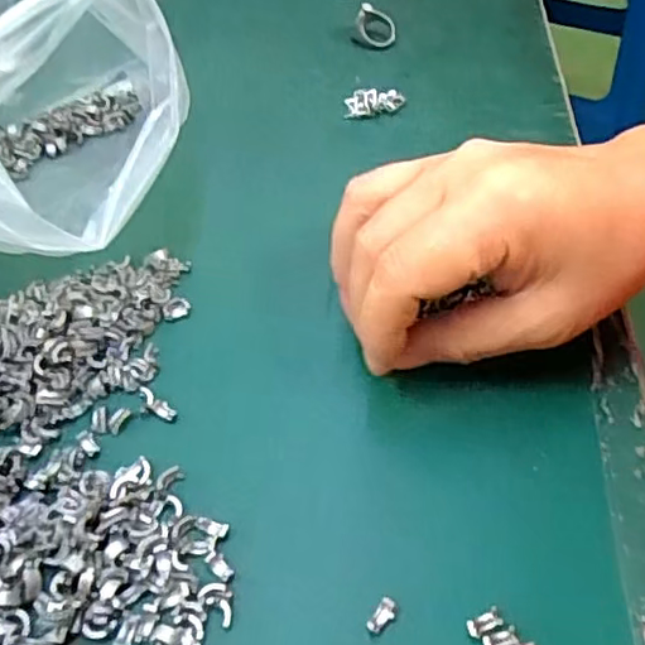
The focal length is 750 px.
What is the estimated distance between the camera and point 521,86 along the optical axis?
0.385 metres

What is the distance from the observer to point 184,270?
0.313m

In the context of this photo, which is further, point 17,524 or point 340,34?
point 340,34

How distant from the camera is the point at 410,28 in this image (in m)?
0.422

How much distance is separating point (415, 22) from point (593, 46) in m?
1.221

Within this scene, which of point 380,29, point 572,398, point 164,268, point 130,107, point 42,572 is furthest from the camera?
point 380,29

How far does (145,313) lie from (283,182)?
92mm

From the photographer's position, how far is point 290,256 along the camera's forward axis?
32.2cm

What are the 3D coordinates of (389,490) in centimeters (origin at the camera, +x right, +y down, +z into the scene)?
(2.3, 5.5, 25.5)

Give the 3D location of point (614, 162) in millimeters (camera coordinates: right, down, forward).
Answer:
(100, -55, 243)

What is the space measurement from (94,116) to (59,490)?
0.640 feet

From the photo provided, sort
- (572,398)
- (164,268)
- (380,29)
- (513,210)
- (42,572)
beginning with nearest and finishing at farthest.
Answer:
(513,210) < (42,572) < (572,398) < (164,268) < (380,29)

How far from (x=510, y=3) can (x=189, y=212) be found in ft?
0.827

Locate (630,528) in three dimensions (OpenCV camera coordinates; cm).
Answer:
(9.8, 6.5, 23.8)

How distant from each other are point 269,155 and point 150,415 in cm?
14.2

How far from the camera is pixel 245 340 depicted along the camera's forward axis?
0.293 m

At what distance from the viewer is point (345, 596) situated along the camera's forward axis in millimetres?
235

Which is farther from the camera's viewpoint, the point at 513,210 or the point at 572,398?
the point at 572,398

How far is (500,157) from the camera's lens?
0.752ft

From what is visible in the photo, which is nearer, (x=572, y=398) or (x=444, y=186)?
(x=444, y=186)

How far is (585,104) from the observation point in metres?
1.273

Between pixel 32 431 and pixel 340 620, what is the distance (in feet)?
0.397

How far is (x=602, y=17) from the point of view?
1409 mm
